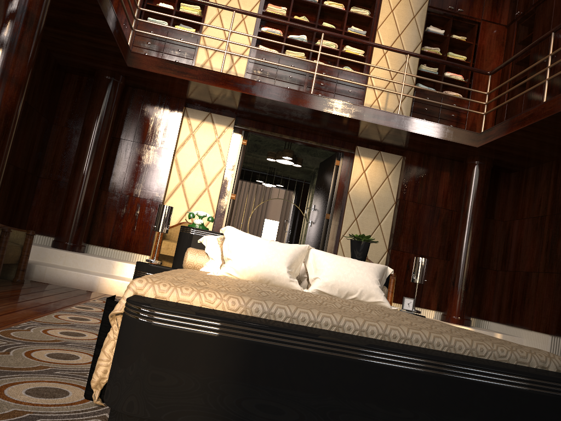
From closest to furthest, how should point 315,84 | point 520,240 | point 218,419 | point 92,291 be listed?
1. point 218,419
2. point 92,291
3. point 520,240
4. point 315,84

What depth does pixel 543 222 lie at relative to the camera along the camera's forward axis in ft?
17.1

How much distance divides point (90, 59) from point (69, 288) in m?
2.32

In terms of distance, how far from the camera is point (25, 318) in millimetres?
2458

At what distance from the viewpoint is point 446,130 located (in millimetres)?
5272

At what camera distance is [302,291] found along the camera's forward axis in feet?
8.10

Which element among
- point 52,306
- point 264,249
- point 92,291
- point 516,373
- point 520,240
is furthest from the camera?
point 520,240

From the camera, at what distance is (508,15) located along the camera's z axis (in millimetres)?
6385

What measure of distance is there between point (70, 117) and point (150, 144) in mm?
928

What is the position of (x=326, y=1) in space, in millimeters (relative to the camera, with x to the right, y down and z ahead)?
(587, -2681, 6232)

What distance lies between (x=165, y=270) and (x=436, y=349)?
1.95 meters

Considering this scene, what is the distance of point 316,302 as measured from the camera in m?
1.80

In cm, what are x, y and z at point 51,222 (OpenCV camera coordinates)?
(-248, 13, 528)

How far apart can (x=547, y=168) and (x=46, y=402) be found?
544cm

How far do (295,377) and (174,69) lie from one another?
170 inches

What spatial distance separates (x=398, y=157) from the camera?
595cm

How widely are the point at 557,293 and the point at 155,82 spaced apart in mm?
4658

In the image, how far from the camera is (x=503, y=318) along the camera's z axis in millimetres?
5547

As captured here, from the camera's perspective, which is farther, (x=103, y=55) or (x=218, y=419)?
(x=103, y=55)

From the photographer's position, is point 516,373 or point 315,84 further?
point 315,84

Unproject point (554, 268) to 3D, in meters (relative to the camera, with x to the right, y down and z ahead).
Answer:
(2.75, 0.59, 4.88)

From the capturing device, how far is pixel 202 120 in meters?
5.69

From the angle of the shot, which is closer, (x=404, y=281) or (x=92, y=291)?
(x=92, y=291)
